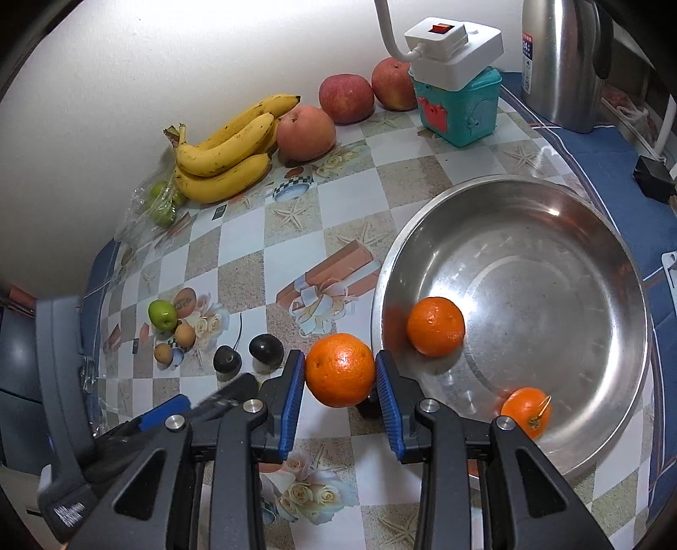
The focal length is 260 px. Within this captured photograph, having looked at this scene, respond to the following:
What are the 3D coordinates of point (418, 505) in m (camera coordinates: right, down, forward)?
(0.059, 0.158, 0.136)

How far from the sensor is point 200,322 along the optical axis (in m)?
0.265

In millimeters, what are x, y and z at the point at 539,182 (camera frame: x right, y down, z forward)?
(168, -90, 152)

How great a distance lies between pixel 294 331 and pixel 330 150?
0.727 ft

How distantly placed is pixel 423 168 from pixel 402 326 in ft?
0.542

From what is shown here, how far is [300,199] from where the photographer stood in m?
0.270

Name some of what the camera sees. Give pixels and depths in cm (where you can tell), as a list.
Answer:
- steel bowl [593,220]
- orange [341,369]: 11.1 cm

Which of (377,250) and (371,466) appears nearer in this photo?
(371,466)

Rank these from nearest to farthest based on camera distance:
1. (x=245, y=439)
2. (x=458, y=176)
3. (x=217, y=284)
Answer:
(x=245, y=439) < (x=458, y=176) < (x=217, y=284)

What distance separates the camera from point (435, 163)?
231 millimetres

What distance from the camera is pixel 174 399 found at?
7.15 inches

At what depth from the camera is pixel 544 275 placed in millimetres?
161

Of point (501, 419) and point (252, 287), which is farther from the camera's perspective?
point (252, 287)

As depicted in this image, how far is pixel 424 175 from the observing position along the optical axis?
0.229 meters

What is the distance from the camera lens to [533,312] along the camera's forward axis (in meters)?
0.156

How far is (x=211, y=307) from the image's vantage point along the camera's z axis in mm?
265

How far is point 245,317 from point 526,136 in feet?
1.238
